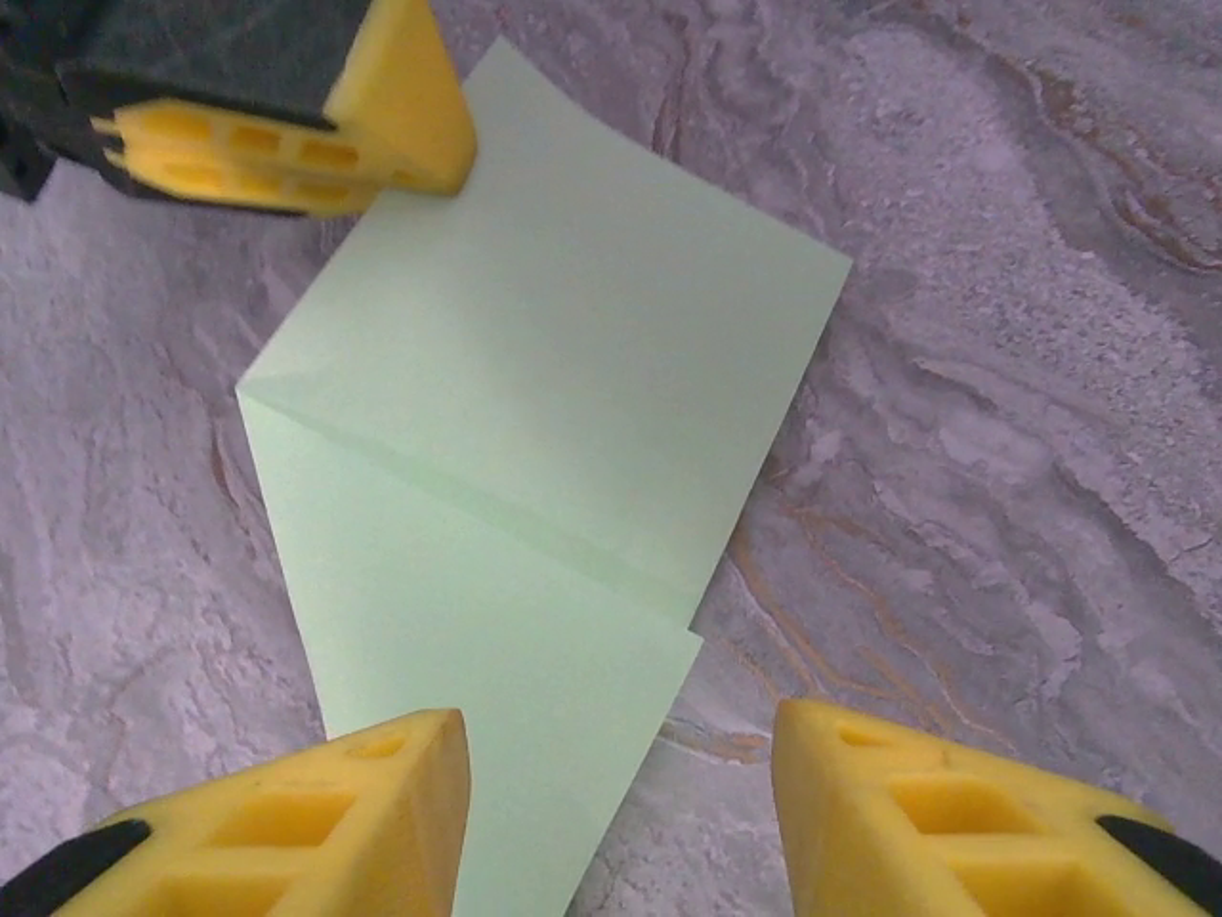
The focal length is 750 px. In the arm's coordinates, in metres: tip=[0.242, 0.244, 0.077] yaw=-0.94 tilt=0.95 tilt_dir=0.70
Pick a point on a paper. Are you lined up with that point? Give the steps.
Paper: pixel (516, 409)
Going straight down, the gripper lands at: (653, 787)
Offset right in the image: about -0.028 m
Offset up in the image: about 0.080 m
Image right, in the arm's axes = (cos(yaw), sin(yaw)) = (cos(-0.94), sin(-0.94)) = (0.590, -0.808)
Image up, in the arm's axes = (-sin(yaw), cos(yaw)) = (0.808, 0.590)
Move = offset right * image right + offset up * image up = -0.028 * (0.590, -0.808) + 0.080 * (0.808, 0.590) = (0.048, 0.070) m
New position = tip + move = (0.242, 0.244) + (0.048, 0.070) = (0.290, 0.314) m
Length of the move = sqrt(0.048^2 + 0.070^2) = 0.085 m
Lined up (within 0.02 m)? 0.085 >= 0.02, so no
